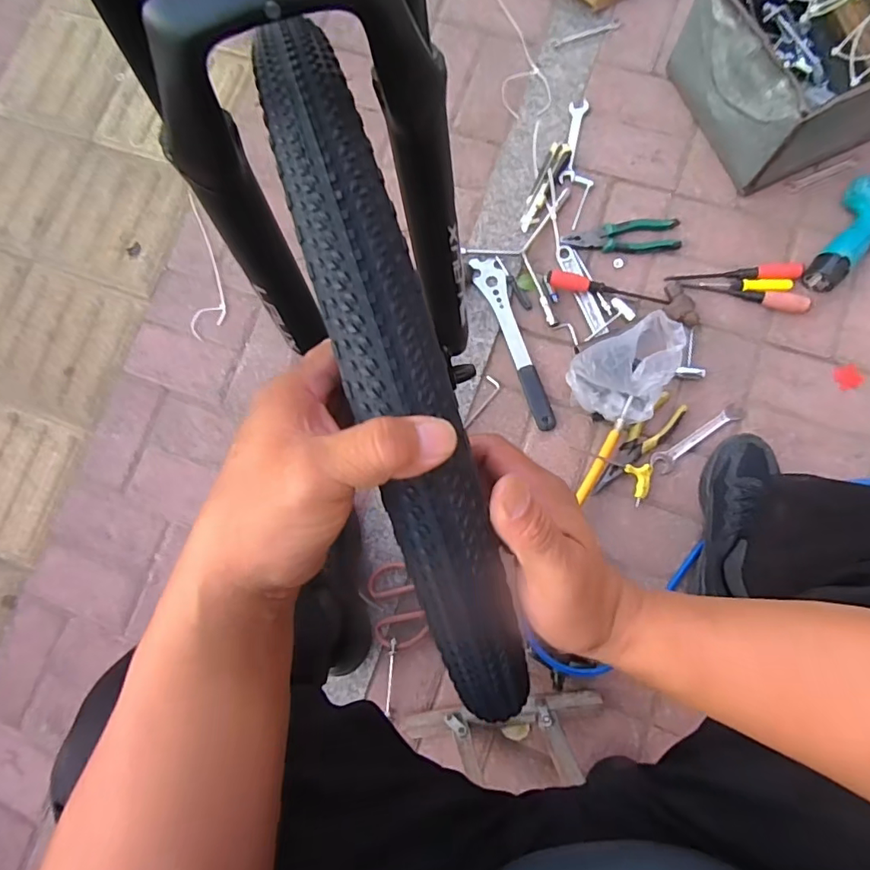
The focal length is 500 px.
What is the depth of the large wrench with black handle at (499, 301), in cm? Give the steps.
Edge pixels: (478, 256), (555, 427)
Actual size across the line of sight ~ 30.2 cm
Size in the image = sqrt((555 - 478)**2 + (427 - 256)**2) = 188 px
Depth = focal length * actual size / size in the image = 500 * 30.2 / 188 = 80.3 cm
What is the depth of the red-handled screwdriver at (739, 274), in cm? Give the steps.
Edge pixels: (666, 276), (803, 275)
Actual size across the line of sight ~ 21.5 cm
Size in the image = sqrt((803 - 666)**2 + (276 - 275)**2) = 137 px
Depth = focal length * actual size / size in the image = 500 * 21.5 / 137 = 78.5 cm
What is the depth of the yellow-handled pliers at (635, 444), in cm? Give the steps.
Edge pixels: (594, 490), (688, 409)
Actual size across the line of sight ~ 19.2 cm
Size in the image = sqrt((688 - 594)**2 + (490 - 409)**2) = 124 px
Depth = focal length * actual size / size in the image = 500 * 19.2 / 124 = 77.4 cm
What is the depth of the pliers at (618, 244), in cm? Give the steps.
Edge pixels: (563, 241), (681, 241)
Actual size across the line of sight ~ 19.4 cm
Size in the image = 681 - 563 = 118 px
Depth = focal length * actual size / size in the image = 500 * 19.4 / 118 = 82.2 cm
